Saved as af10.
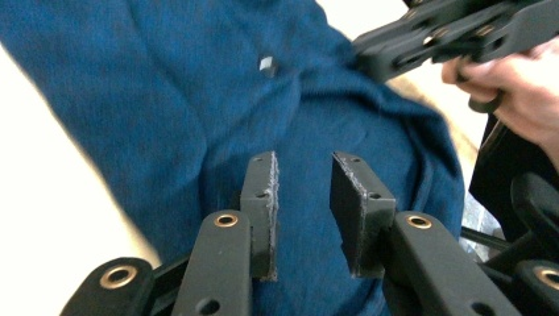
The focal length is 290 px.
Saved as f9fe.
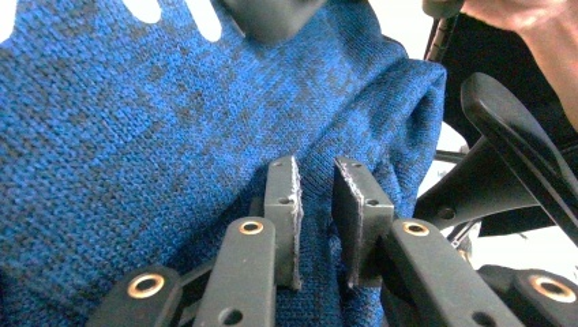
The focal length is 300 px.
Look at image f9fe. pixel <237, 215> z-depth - 9 centimetres
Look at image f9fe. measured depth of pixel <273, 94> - 13 centimetres
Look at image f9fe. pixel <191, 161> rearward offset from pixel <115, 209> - 3 centimetres
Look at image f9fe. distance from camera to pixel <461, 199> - 38 centimetres
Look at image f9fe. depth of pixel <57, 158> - 7 centimetres
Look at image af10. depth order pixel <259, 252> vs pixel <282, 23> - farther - pixel <282, 23>
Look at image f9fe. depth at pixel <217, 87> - 11 centimetres
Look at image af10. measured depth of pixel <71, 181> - 10 centimetres
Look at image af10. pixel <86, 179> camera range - 10 centimetres
